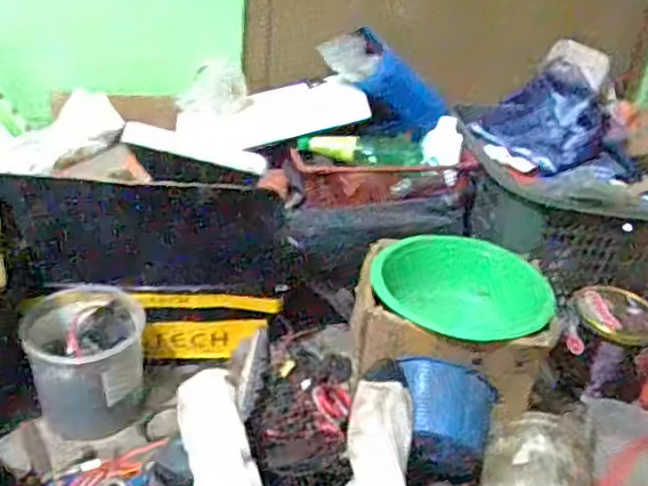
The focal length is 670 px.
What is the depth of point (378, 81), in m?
1.161
